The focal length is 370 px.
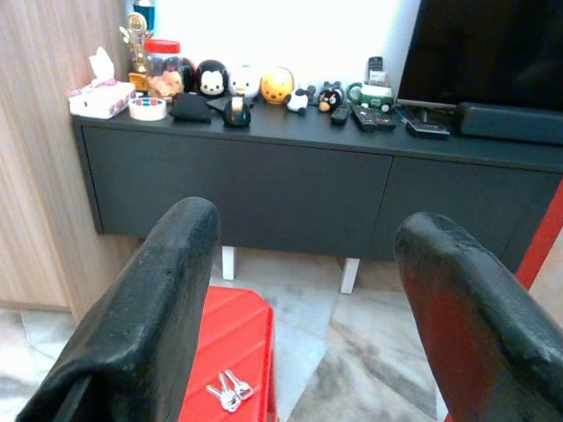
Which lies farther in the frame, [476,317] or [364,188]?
[364,188]

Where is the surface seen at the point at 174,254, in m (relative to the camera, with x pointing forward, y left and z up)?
(0.072, 0.021, -0.008)

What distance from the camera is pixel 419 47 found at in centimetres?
97.7

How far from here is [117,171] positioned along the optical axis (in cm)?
92.6

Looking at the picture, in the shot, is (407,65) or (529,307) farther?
(407,65)

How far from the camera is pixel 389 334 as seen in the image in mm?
1089

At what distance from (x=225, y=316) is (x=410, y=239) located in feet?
1.610

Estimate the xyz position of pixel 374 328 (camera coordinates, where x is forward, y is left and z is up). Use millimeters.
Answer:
(1102, -281, -352)

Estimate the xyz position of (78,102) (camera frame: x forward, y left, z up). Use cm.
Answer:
(84.8, 46.8, 25.1)

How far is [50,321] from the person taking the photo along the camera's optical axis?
1.032m

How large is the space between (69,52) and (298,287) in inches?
35.69

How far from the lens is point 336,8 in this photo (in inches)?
42.25

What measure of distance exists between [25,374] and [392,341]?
3.140ft

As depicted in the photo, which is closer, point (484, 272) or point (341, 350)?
point (484, 272)

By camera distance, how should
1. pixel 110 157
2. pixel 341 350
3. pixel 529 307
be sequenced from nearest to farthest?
pixel 529 307 → pixel 110 157 → pixel 341 350

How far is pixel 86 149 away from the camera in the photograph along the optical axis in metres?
0.896

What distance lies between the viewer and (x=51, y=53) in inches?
30.92

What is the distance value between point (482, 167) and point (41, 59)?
3.280 ft

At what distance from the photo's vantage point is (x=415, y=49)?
982 millimetres

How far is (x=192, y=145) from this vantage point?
88.4 centimetres

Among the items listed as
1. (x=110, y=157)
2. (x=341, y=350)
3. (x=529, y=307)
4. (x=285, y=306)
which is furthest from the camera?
(x=285, y=306)

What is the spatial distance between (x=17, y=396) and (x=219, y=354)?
682 millimetres

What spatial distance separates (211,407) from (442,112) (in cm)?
100.3
